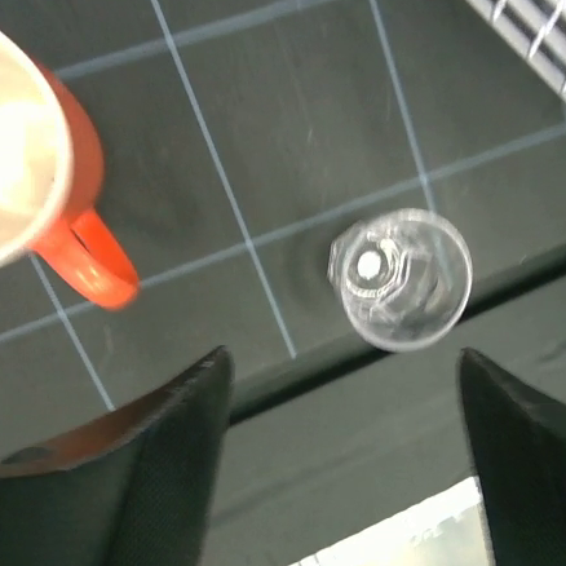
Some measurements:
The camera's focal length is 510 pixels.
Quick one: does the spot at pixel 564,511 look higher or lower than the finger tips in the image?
lower
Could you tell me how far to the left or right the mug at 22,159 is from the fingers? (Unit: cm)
left: 15.6 cm
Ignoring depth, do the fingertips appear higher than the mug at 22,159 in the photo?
no
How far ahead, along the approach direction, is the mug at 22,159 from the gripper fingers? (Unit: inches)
5.1 in
